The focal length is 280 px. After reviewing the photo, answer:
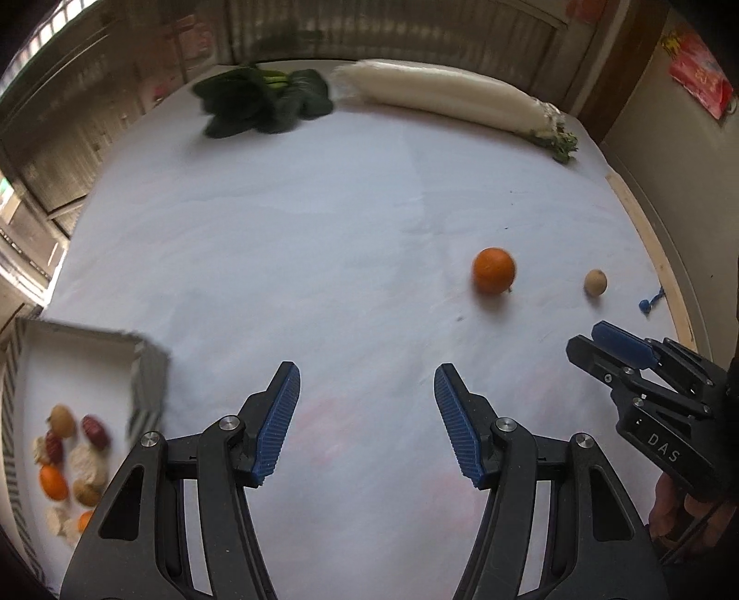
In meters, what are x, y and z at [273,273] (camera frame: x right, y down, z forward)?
(-0.064, -0.019, 0.188)

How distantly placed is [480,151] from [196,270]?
0.307m

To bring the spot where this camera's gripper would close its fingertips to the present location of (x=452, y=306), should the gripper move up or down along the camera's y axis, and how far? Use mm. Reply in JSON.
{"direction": "up", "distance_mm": 32}

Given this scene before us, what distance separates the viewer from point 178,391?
147 mm

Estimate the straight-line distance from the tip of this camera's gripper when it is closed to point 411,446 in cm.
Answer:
5.9

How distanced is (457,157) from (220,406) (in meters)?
0.302

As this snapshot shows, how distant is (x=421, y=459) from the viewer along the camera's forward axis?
5.71 inches

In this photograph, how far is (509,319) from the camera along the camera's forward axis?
0.187 metres

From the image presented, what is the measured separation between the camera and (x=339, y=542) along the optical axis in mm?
119

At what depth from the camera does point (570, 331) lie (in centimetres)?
18.8

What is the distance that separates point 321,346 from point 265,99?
278 millimetres

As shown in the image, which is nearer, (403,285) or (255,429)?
(255,429)

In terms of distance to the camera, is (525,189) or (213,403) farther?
(525,189)

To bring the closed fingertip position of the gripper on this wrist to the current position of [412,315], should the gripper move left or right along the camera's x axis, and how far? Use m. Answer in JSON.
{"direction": "right", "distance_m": 0.031}

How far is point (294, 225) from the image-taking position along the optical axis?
20.6cm

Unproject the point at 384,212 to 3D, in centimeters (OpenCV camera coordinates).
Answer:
(1.5, -7.1, 21.8)

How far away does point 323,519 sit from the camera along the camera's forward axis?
125mm

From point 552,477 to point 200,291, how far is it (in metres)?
0.219

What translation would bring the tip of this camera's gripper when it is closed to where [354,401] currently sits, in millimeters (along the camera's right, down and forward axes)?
(-7, 23, 27)

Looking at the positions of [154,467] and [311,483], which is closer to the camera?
[154,467]

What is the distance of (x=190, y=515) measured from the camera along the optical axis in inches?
4.46

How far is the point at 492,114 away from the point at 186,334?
39.7cm

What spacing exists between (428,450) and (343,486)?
2.10 inches

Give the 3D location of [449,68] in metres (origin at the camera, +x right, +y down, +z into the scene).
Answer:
(0.102, -0.284, 0.250)

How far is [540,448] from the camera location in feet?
0.218

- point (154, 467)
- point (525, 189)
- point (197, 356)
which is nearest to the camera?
point (154, 467)

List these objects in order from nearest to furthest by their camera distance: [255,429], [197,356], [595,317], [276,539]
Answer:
[255,429], [276,539], [197,356], [595,317]
